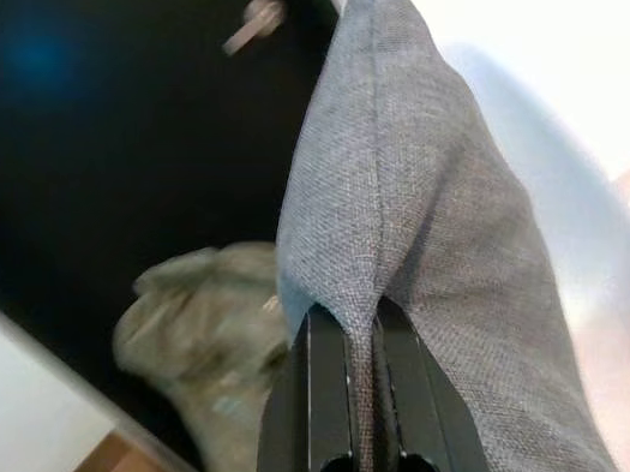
What's the distance from my viewpoint to point (438, 169)?
[a] 2.2 in
[b] 1.0 in
[c] 0.5 in
[d] 4.9 in
[d] 4.9 in
For point (537, 468) and point (349, 133), whose distance to the camera is larger?
[a] point (537, 468)
[b] point (349, 133)
[b] point (349, 133)
What's the camera depth reading for point (5, 142)?
[a] 67.4 in
[b] 32.6 in
[b] 32.6 in
Tell me how far it is between point (349, 133) and point (537, 468).
[a] 2.2 in
[b] 3.3 in
[c] 4.9 in
[d] 1.5 in
[b] 3.3 in
Estimate the camera's range to point (185, 65).
[a] 95.7 in
[b] 33.9 in
[c] 57.0 in
[d] 20.2 in
[b] 33.9 in
What distance separates point (399, 87) from the camera?
[a] 15.2 in
[b] 8.8 in
[c] 5.1 in
[d] 3.0 in
[c] 5.1 in
Distance of point (469, 151) from the lens?
[a] 2.2 in
[b] 3.5 in
[c] 1.4 in
[d] 5.5 in
[d] 5.5 in
